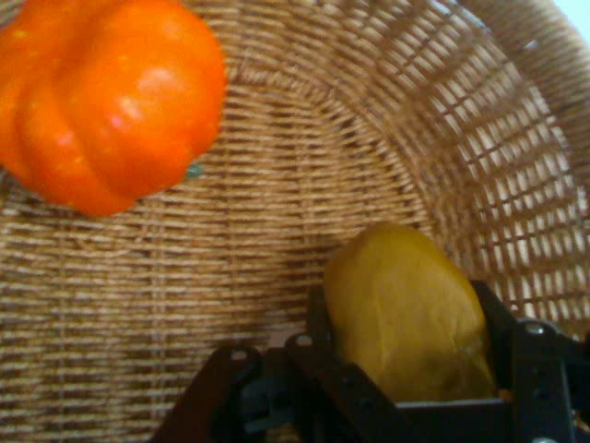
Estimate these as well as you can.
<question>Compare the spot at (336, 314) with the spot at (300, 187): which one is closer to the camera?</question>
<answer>the spot at (336, 314)</answer>
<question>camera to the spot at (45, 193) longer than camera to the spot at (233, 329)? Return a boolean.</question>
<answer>false</answer>
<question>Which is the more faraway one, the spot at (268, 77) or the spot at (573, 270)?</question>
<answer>the spot at (268, 77)</answer>
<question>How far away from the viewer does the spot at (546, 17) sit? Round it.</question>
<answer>roughly 19 centimeters</answer>
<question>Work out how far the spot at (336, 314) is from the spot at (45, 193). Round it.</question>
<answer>roughly 10 centimeters</answer>
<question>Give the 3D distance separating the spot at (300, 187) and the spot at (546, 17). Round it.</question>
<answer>roughly 11 centimeters</answer>
